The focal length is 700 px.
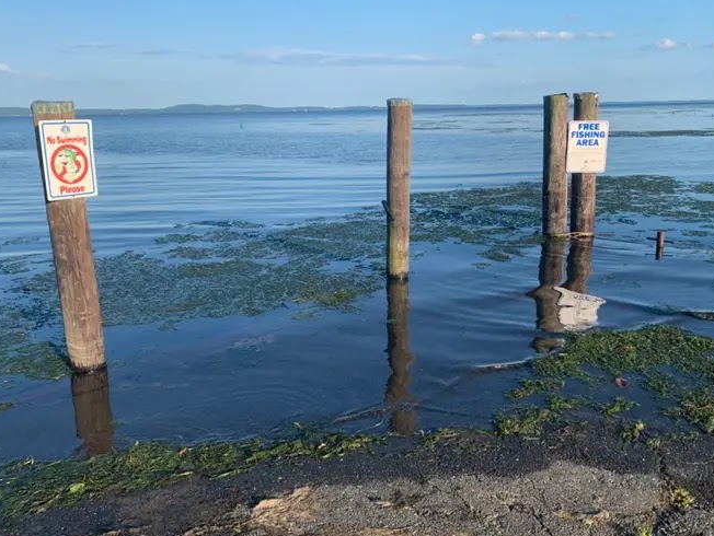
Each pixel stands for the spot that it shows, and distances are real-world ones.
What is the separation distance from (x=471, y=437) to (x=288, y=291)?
5.26 metres

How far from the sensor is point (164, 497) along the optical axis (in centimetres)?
476

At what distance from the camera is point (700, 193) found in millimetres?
19731

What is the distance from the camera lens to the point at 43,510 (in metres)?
4.66

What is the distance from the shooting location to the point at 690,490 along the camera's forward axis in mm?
4667

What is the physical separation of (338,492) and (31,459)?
2.58 metres

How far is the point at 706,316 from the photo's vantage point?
8676 mm

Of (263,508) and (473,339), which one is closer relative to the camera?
(263,508)

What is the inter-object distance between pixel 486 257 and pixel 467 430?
703 centimetres

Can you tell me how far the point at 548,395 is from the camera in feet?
21.3

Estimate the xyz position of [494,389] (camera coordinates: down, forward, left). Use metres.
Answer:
(1.17, 6.66, -1.31)

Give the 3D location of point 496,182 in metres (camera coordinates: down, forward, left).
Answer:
(-3.08, 24.96, -5.00)

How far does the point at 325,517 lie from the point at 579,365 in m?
3.82

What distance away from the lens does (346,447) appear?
17.9ft

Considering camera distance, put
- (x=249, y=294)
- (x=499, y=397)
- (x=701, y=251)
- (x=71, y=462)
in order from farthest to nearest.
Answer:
(x=701, y=251)
(x=249, y=294)
(x=499, y=397)
(x=71, y=462)

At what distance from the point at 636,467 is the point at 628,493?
46 centimetres

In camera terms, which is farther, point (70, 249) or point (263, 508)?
point (70, 249)

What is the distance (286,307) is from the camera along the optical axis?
31.5ft

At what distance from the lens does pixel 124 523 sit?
14.5ft

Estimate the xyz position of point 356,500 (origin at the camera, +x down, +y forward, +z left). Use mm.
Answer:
(1542, 4605, 4)

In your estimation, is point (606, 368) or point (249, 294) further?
point (249, 294)

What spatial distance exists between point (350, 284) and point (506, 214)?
744 cm

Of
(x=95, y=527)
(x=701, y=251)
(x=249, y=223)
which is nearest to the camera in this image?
(x=95, y=527)
